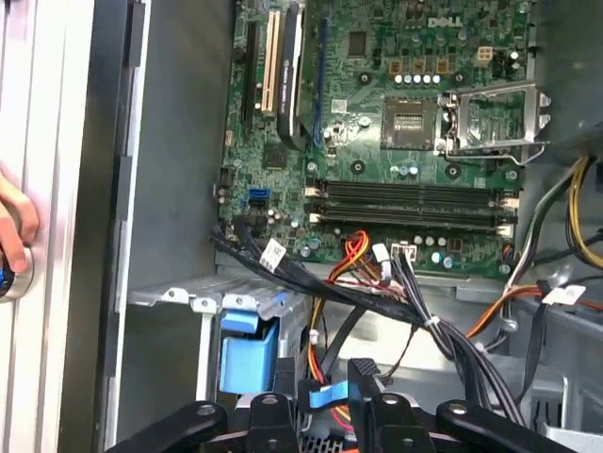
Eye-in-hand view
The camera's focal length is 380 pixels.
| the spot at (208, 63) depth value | 29.7 cm |
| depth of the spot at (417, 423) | 10.3 cm |
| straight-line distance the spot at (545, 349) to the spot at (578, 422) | 4.3 cm |
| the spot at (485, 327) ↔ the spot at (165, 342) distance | 23.5 cm |
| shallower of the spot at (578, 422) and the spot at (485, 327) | the spot at (578, 422) |
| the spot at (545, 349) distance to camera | 22.1 cm |
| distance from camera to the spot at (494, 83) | 29.0 cm |
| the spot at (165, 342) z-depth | 26.6 cm |
